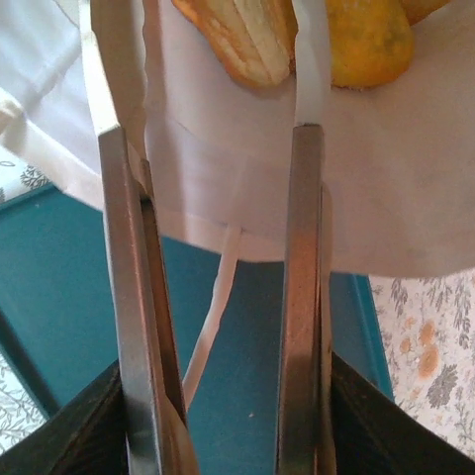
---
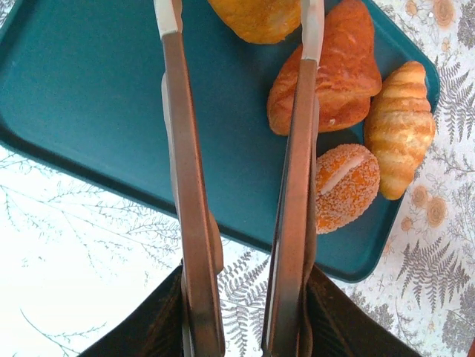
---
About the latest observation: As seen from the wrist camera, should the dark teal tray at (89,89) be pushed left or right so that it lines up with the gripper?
right
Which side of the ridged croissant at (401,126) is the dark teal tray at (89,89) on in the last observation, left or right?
left
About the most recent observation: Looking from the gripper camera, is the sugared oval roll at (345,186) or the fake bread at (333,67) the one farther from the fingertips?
the fake bread
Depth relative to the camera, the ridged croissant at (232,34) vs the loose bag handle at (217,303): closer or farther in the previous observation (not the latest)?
closer
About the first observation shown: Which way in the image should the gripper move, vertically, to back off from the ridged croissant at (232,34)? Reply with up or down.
down
